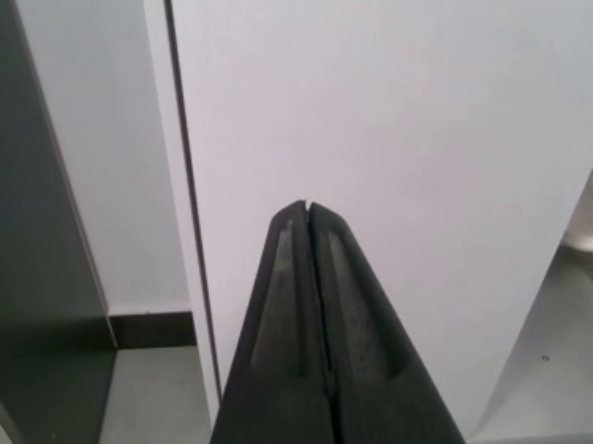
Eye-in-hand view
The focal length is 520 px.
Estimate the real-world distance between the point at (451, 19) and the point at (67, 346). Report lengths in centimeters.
56.6 cm
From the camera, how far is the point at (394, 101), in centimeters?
30.7 cm
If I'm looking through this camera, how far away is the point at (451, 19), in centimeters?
28.2 cm
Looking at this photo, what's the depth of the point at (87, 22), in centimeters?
54.1 cm
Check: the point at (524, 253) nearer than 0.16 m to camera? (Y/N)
N
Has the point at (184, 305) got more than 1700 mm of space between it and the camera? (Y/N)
N
